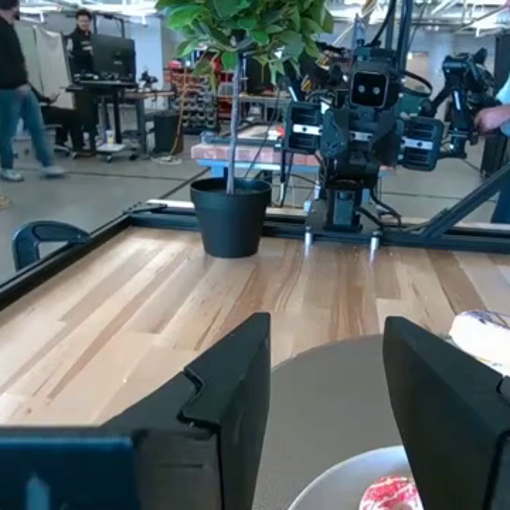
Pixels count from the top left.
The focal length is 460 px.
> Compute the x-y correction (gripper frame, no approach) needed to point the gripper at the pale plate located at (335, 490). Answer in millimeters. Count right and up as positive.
13, -164
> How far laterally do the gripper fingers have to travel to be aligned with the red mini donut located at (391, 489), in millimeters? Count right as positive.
46
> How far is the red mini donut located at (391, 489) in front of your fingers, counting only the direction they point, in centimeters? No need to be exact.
11
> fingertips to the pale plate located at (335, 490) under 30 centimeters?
Yes.
